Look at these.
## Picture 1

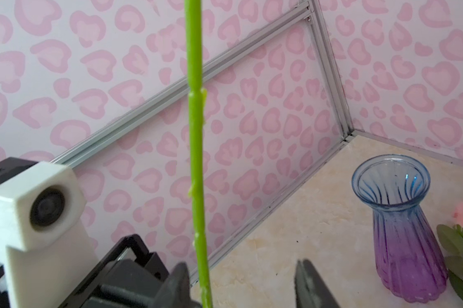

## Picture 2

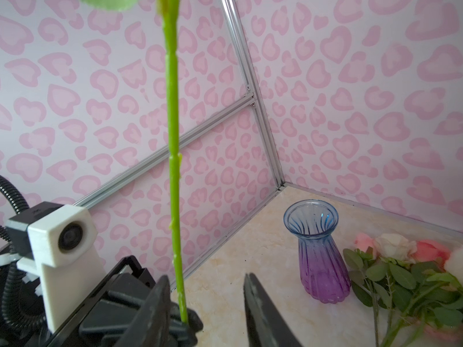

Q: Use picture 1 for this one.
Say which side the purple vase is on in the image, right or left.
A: right
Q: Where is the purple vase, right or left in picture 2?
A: right
